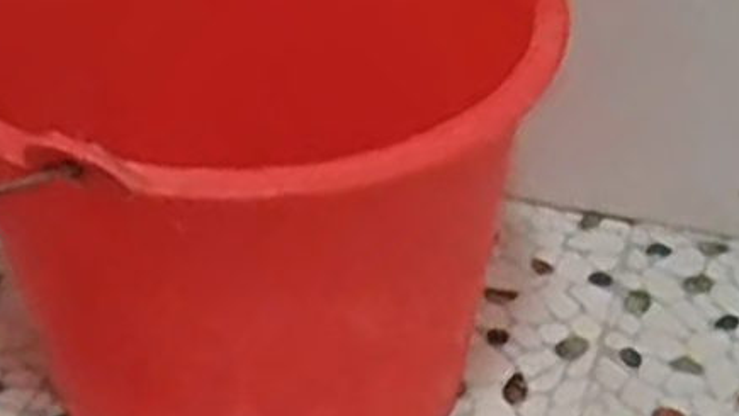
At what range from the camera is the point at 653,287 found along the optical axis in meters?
0.861

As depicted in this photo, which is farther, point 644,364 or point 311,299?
point 644,364

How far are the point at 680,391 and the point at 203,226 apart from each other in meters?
0.357

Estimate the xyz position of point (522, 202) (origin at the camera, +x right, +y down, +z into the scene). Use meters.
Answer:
(0.104, -0.003, 0.919)

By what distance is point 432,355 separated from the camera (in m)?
0.716

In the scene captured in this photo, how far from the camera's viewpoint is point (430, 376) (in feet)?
2.377

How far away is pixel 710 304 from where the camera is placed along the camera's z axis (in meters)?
0.848

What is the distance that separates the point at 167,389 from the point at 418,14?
0.724ft

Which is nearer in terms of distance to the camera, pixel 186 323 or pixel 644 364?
pixel 186 323

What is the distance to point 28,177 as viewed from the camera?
553 mm

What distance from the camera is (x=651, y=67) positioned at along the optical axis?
84.4 cm

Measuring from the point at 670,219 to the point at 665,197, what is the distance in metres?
0.017

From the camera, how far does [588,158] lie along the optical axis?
2.927 ft

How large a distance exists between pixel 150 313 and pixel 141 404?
72mm

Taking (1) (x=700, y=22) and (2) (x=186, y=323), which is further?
(1) (x=700, y=22)

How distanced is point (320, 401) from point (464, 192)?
12.8cm

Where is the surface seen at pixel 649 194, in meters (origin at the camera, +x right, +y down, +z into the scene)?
(0.188, -0.009, 0.897)

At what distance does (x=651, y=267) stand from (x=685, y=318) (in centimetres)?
5.1

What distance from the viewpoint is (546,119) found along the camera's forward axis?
0.884 meters

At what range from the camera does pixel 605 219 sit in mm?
910

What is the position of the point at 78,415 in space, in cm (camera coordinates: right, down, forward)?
(-15.3, 11.0, 74.0)
